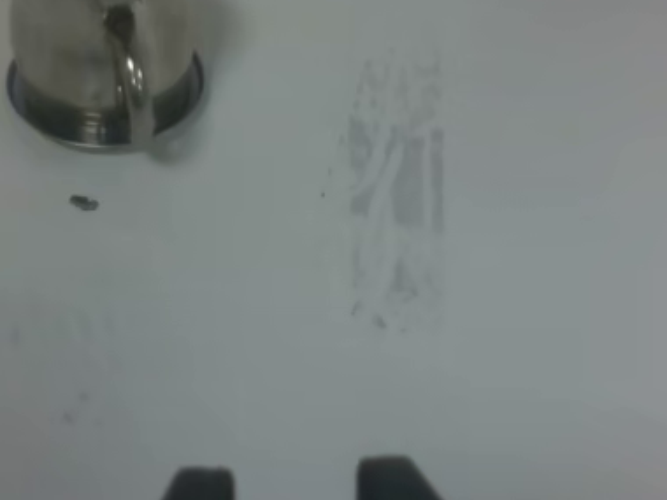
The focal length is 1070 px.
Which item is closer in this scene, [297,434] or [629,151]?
[297,434]

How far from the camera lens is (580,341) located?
45.1cm

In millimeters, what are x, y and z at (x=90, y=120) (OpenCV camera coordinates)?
(-109, -58, 471)

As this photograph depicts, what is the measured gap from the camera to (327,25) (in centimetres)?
55.6

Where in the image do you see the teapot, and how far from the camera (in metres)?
(100, 11), 0.419 metres

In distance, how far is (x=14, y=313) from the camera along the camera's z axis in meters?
0.427

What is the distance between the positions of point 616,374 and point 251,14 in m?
0.258

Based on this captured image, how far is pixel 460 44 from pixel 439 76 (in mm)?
28

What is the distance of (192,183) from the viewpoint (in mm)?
480

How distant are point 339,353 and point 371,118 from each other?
13.6 centimetres

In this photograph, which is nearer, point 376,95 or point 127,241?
point 127,241

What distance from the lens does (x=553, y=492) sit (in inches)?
16.05

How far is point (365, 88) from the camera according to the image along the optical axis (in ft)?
1.738

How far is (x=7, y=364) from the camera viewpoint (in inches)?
16.20

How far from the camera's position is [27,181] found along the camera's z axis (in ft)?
1.540

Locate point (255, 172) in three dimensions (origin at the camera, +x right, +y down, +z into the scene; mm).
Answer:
(-36, -35, 487)

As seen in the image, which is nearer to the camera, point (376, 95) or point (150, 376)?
point (150, 376)

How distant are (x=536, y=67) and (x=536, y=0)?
0.054 metres
